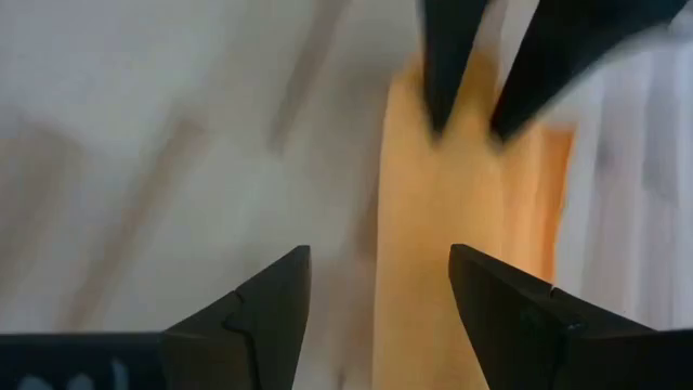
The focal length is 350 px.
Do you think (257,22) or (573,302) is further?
(257,22)

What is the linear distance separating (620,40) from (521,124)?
0.05 m

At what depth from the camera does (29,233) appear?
11.6 centimetres

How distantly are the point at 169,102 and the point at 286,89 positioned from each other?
0.05m

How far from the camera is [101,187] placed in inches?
4.94

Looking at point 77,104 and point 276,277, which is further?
point 77,104

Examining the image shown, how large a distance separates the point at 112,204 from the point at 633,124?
1.036ft

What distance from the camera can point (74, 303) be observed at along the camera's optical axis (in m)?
0.12

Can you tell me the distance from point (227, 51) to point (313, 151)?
0.187 ft

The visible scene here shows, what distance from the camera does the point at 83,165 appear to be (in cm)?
12.5

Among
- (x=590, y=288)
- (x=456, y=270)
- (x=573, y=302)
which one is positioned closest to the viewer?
(x=573, y=302)

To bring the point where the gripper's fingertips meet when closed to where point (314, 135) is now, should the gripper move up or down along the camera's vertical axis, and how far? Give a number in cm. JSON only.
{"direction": "up", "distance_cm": 4.6}

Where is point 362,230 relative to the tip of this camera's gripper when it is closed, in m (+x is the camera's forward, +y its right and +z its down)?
(0.048, -0.004, -0.003)

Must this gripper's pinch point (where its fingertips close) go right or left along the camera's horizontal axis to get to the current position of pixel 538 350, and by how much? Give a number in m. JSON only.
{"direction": "right", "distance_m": 0.025}

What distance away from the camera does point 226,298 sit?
0.07 metres

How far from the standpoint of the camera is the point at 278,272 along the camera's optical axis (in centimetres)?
8.3

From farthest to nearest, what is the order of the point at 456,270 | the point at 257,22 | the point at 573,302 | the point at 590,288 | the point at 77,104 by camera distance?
the point at 590,288 → the point at 257,22 → the point at 77,104 → the point at 456,270 → the point at 573,302

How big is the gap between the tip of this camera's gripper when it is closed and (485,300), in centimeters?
3.4

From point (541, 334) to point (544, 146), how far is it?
0.17 metres

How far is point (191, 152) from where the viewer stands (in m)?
0.14

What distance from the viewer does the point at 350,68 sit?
0.17 m

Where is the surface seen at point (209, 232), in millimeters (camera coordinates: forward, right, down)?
(135, -54, 14)

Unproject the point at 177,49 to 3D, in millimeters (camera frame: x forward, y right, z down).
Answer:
(145, -71, -61)

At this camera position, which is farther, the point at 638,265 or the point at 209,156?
the point at 638,265

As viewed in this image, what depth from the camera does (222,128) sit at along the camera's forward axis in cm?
14.5

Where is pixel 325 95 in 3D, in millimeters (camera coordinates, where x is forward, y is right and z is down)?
(165, -11, -47)

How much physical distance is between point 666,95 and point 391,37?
236mm
